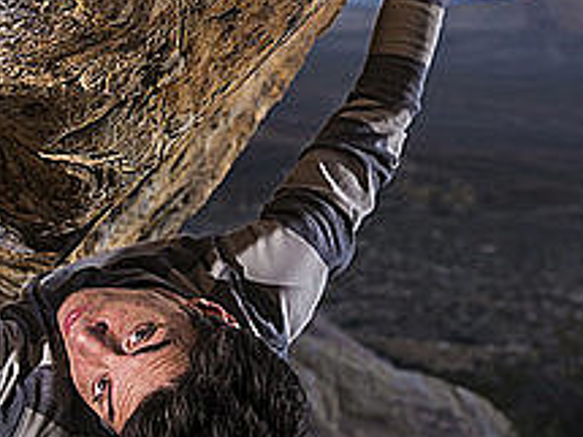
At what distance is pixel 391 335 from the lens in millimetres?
12333

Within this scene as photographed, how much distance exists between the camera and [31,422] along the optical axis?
2.01 meters

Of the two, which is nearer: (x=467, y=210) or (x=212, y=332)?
(x=212, y=332)

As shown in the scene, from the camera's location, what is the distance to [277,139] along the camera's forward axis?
30373 mm

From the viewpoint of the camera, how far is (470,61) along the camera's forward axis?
73.0m

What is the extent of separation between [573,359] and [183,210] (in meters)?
8.50

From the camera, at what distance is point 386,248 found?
1738cm

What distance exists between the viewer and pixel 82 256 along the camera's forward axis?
8.95ft

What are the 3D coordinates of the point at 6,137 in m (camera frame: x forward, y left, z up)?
(2.08, 0.57, 0.16)

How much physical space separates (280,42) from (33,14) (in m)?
0.85

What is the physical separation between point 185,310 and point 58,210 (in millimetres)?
517

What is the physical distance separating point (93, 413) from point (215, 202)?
683 inches

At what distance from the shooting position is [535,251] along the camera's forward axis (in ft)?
61.9

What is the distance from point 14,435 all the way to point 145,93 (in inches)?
27.3

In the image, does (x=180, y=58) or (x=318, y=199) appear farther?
(x=318, y=199)

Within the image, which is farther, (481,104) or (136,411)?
(481,104)

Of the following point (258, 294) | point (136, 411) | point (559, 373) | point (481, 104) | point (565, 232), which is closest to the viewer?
point (136, 411)

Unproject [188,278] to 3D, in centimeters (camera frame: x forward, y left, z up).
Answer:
(232, 23, -13)

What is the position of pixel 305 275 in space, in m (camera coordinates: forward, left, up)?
(2.42, -0.03, -0.13)

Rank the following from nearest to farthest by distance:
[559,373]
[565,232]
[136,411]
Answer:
[136,411] → [559,373] → [565,232]

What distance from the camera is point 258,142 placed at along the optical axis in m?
29.6

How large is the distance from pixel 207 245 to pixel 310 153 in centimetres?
38

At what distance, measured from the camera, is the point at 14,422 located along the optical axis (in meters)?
1.99
